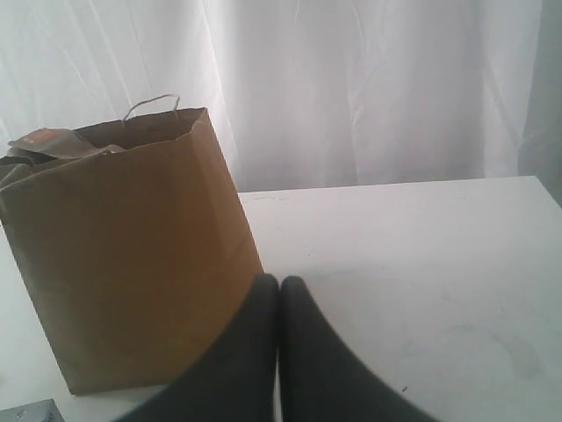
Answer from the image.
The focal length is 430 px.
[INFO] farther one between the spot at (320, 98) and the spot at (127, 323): the spot at (320, 98)
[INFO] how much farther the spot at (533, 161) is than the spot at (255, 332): 0.745 metres
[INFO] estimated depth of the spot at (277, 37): 0.797 metres
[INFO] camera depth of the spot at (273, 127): 0.880 metres
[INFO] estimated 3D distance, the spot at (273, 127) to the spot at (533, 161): 0.503 metres
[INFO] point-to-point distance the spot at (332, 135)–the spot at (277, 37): 0.217 metres
